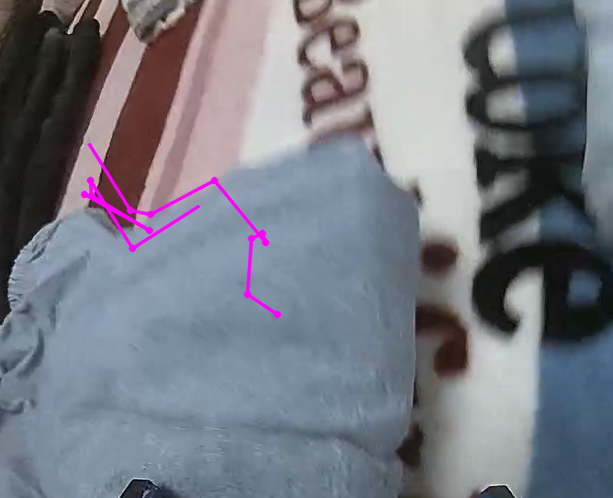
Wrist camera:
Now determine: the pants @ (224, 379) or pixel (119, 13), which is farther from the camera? Pixel (119, 13)
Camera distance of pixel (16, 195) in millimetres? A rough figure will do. 364 mm
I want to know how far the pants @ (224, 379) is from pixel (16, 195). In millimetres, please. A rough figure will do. 338 mm
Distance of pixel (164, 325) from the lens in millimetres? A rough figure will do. 149 mm
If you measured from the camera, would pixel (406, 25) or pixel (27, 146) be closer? Pixel (406, 25)
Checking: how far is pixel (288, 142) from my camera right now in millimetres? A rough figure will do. 224 mm
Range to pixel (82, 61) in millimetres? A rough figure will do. 436 mm
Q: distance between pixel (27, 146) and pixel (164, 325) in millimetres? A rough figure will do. 343 mm
